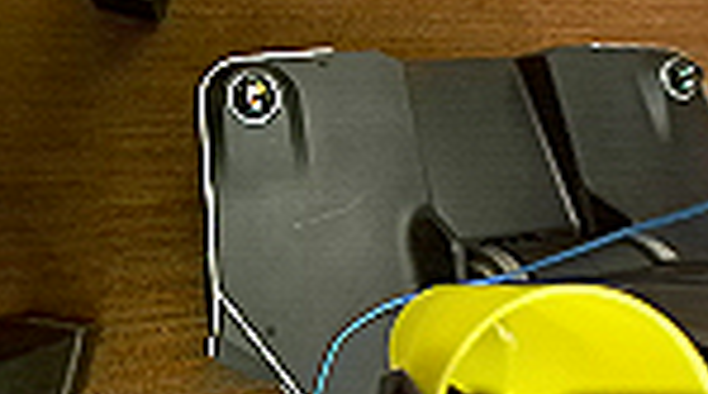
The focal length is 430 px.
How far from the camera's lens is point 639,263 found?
1.360 feet

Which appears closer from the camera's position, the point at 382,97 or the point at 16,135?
the point at 382,97

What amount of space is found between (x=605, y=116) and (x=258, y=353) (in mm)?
491

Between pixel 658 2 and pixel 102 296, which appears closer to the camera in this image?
pixel 102 296

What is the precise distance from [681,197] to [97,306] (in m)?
0.827

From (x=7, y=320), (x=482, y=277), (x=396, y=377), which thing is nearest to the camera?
(x=396, y=377)

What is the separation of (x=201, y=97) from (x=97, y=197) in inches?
13.02

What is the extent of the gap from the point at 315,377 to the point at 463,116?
353 millimetres

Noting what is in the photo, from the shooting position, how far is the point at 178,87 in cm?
72.8

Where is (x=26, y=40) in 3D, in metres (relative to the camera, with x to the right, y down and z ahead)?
(-0.512, -0.245, 0.657)

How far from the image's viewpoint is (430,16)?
0.812 meters

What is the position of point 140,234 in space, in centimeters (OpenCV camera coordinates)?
(-33.8, 6.0, 66.7)

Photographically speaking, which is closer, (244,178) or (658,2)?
(244,178)

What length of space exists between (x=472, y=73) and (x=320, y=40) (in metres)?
0.335

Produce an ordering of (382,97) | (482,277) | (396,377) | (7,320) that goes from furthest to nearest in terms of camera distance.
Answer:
(7,320) > (382,97) > (482,277) > (396,377)

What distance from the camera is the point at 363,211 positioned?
1.452 ft

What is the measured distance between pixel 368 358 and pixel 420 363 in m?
0.261

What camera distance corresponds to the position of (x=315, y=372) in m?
0.390

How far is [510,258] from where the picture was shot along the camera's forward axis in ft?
1.234

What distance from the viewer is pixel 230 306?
15.43 inches

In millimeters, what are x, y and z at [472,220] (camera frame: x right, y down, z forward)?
(135, 27, 498)

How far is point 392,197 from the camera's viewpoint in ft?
1.483

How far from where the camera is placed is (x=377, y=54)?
0.499m
